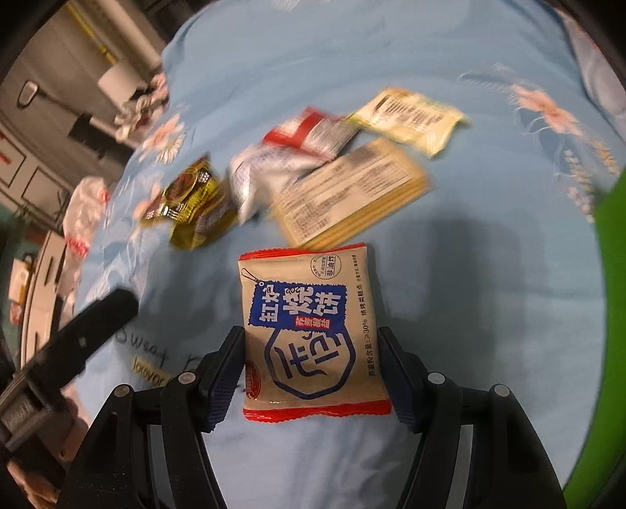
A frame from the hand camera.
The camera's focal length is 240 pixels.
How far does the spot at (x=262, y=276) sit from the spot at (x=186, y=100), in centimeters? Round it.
48 centimeters.
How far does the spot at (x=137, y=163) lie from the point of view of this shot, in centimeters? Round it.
31 centimeters.
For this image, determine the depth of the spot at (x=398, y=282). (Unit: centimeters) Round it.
13 centimeters.
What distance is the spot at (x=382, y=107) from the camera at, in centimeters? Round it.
16 centimeters.
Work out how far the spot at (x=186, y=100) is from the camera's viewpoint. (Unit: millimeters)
362 millimeters.
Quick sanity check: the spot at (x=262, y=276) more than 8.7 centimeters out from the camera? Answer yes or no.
Yes.
